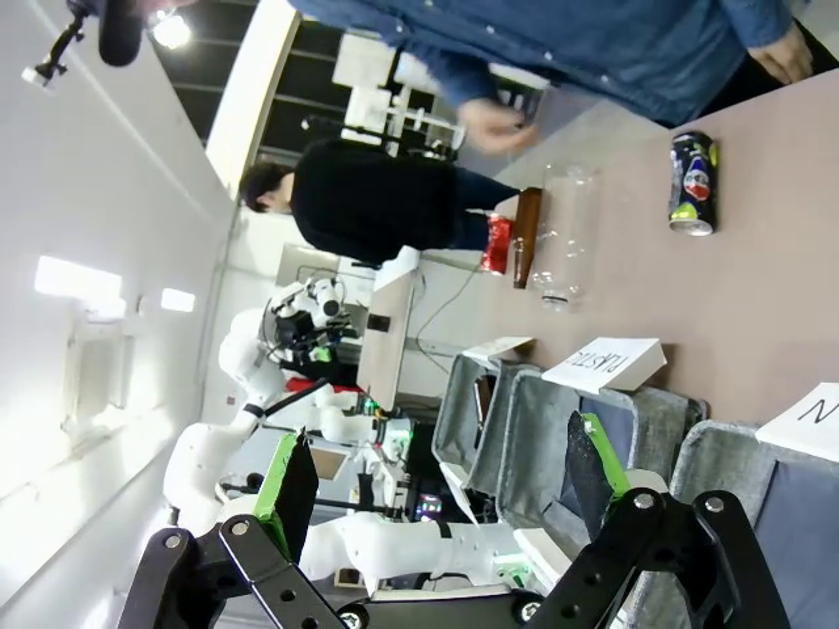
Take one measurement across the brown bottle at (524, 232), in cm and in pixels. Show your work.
Actual size ≈ 19.7 cm
Endpoints: (517, 288), (531, 187)
Apparent size = √((531 − 517)² + (288 − 187)²) = 102 px
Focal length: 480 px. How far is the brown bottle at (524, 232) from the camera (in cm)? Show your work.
Depth = focal length × actual size ÷ apparent size = 480 × 19.7 ÷ 102 = 92.7 cm
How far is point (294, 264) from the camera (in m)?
5.475
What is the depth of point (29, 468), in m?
1.732
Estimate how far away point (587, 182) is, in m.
0.735
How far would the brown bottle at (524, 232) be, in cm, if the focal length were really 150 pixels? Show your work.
Depth = focal length × actual size ÷ apparent size = 150 × 19.7 ÷ 102 = 29.0 cm
